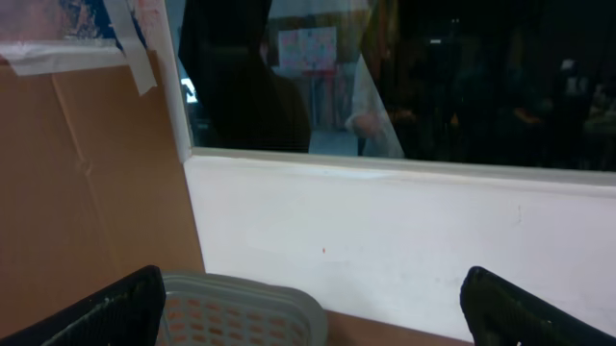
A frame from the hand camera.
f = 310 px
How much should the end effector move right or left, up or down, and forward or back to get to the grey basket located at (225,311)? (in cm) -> 12.3cm to the left, then 30.9cm down, then 24.8cm forward
